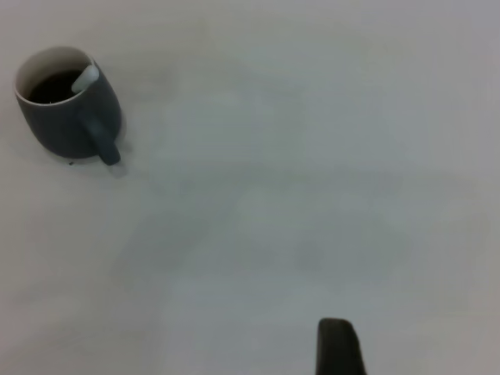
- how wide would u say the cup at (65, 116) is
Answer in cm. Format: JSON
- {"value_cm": 9.5}
